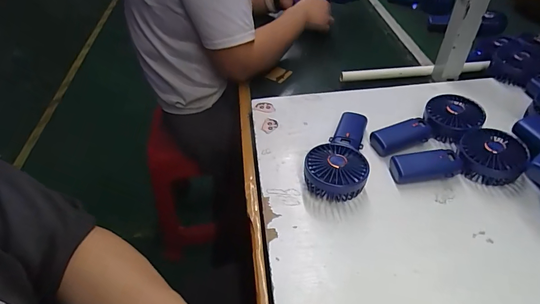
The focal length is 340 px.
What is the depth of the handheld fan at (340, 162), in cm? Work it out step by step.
Opposite edges: (344, 112), (344, 201)
Physical span ≈ 13.3 cm
Apparent span = 201 - 112 = 89 px
Depth = focal length × physical span / apparent span = 340 × 13.3 / 89 = 50.8 cm
